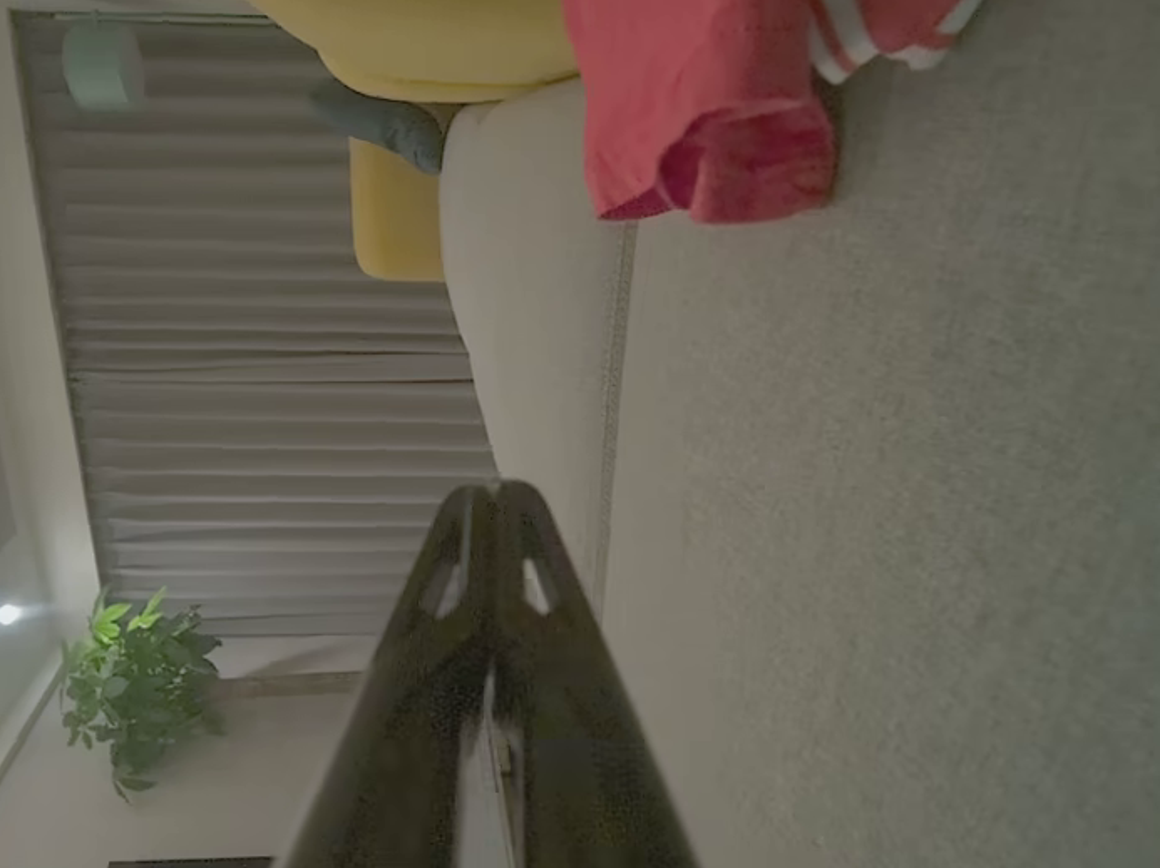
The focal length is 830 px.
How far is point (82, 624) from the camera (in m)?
4.377
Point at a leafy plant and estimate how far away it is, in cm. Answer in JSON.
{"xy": [138, 684], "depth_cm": 350.2}
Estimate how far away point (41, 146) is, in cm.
352.1
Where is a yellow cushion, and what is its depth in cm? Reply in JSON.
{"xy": [390, 191], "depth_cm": 279.6}
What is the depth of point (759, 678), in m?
0.250
